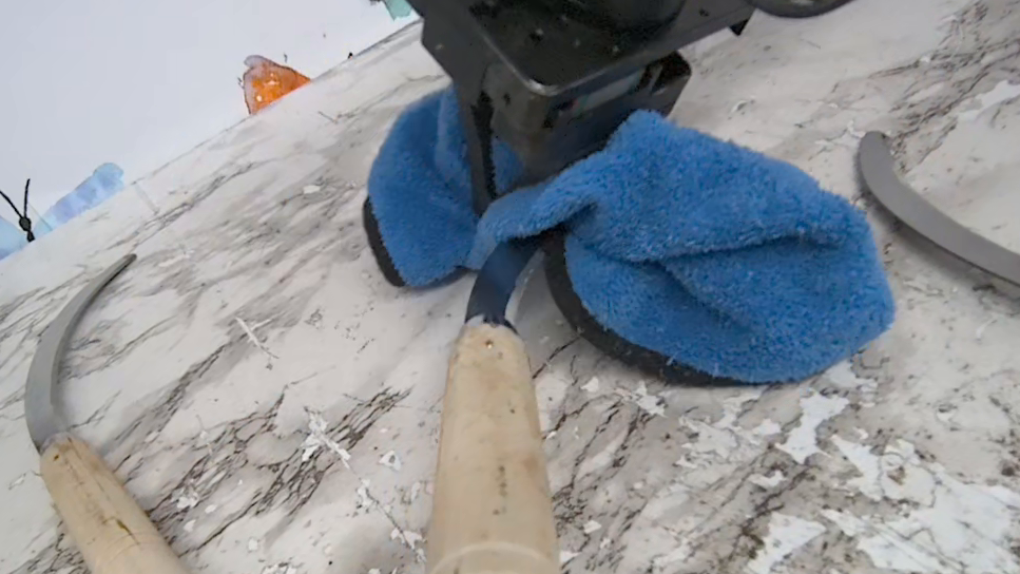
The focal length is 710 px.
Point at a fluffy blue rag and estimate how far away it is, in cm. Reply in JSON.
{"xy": [686, 260], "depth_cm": 20.8}
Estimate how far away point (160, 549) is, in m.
0.228
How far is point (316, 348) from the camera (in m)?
0.305
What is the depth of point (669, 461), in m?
0.220
